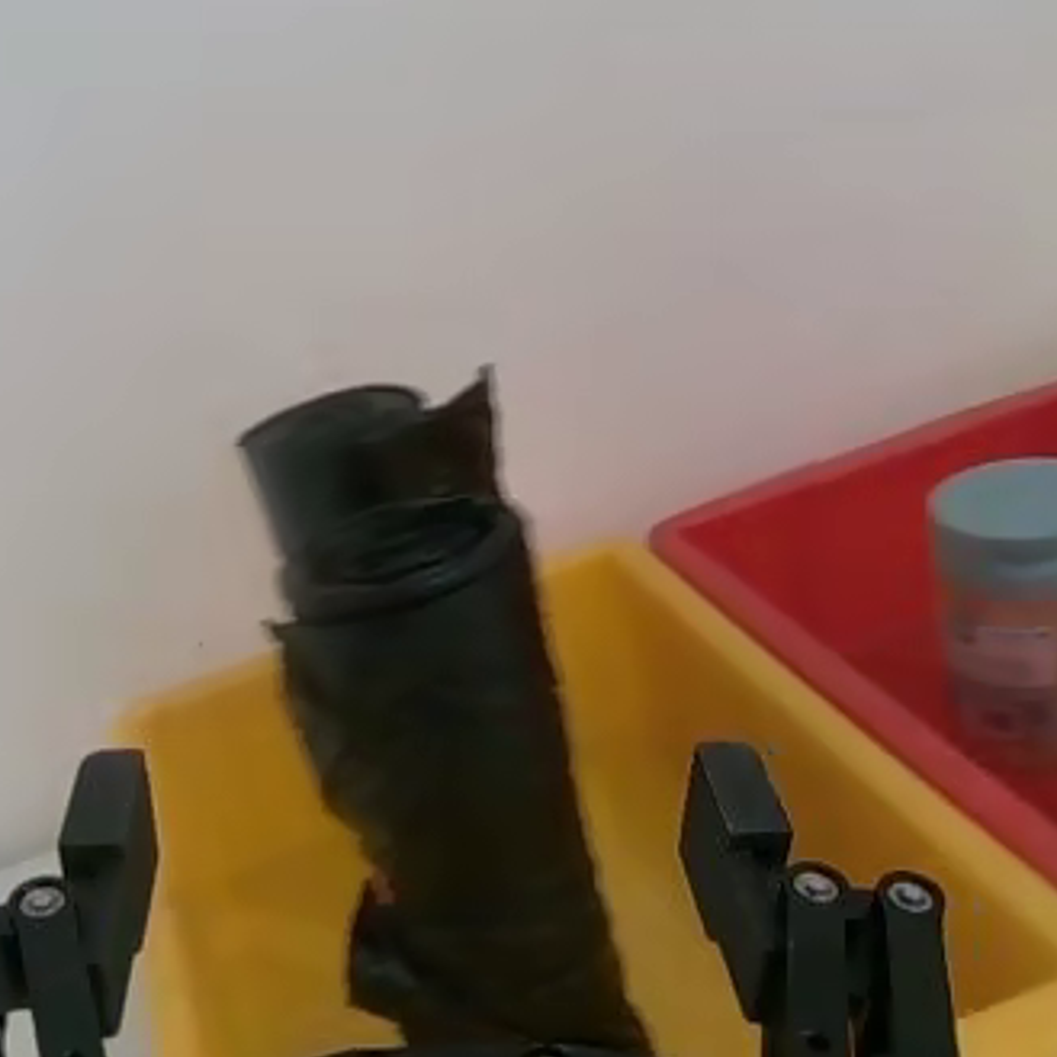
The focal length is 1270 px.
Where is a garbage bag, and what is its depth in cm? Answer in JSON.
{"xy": [419, 676], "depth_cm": 21.8}
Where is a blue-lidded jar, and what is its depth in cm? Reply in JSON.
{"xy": [1026, 531], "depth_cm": 32.5}
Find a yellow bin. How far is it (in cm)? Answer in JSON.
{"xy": [660, 676], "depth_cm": 38.3}
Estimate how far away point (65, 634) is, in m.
0.408
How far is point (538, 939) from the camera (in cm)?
24.1
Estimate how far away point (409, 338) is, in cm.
40.3
